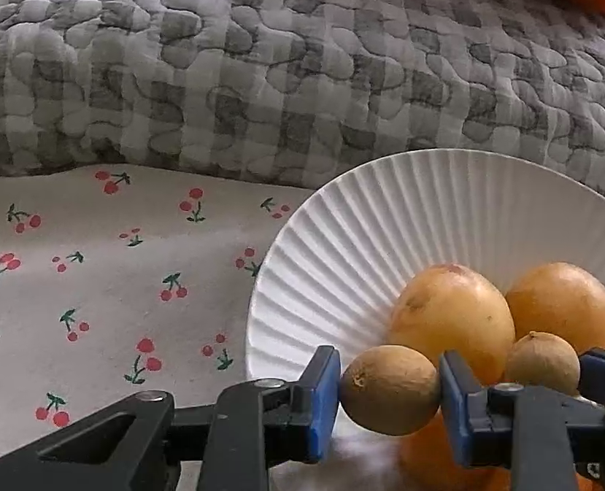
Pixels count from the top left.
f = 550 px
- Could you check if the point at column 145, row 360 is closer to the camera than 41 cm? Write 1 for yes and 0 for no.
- 1
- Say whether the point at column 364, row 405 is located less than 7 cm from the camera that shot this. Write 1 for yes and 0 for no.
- 0
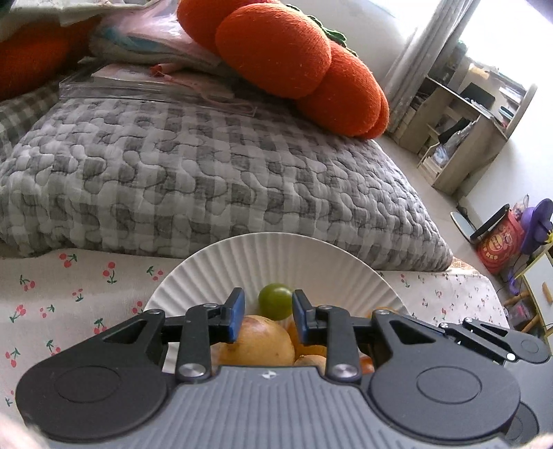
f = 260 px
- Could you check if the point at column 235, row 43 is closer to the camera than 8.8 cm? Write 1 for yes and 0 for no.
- 0
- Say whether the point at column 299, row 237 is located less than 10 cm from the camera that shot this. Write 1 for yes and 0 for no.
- 0
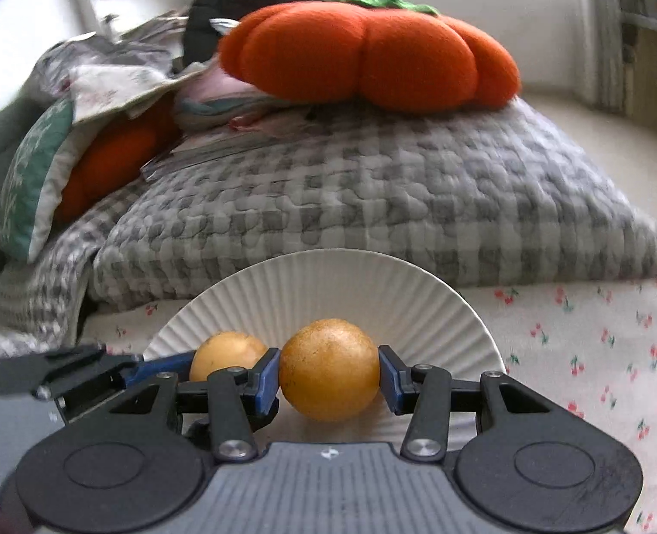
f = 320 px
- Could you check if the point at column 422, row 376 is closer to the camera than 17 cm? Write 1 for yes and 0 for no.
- 1
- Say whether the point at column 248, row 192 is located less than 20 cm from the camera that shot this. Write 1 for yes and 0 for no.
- 0
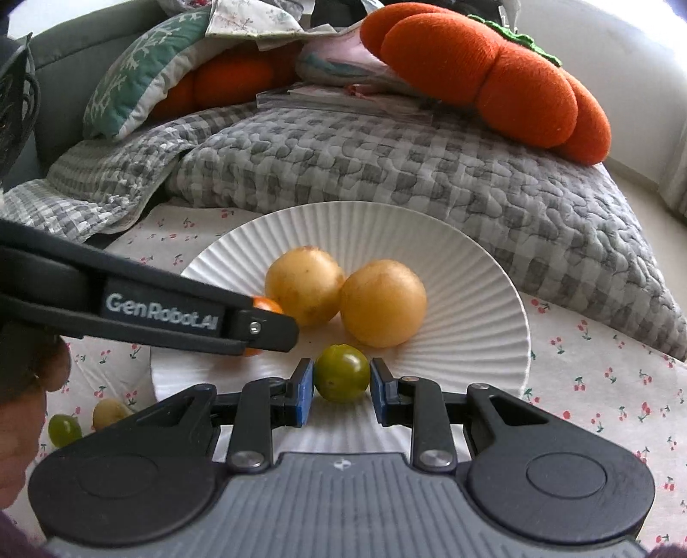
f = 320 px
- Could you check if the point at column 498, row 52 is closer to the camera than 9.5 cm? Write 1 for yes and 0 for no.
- 0
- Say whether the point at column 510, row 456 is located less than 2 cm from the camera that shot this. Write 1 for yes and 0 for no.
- 0
